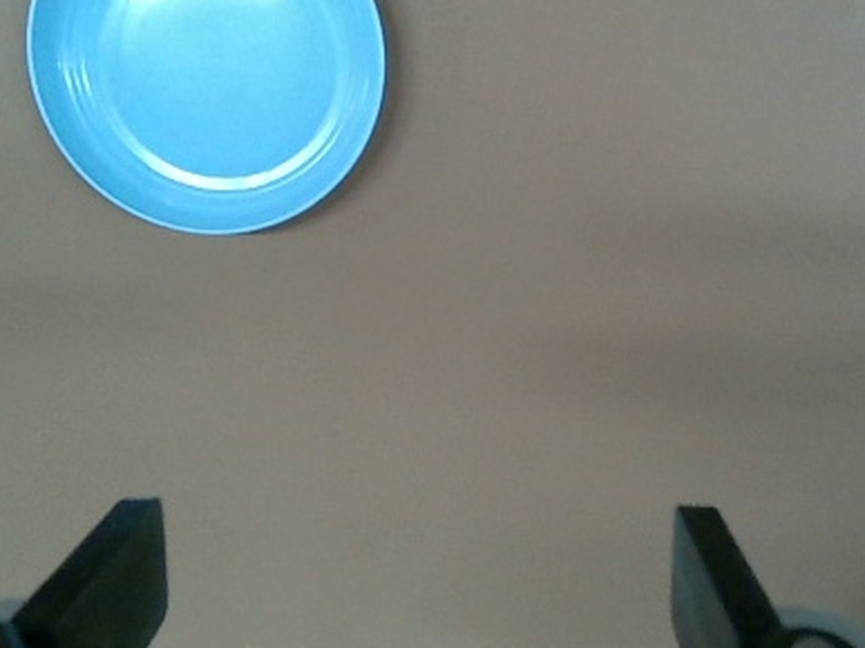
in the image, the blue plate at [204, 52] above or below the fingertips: above
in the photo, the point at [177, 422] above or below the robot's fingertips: above
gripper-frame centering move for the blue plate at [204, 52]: left: 14.7 centimeters, up: 11.2 centimeters
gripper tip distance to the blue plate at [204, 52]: 39.6 centimeters
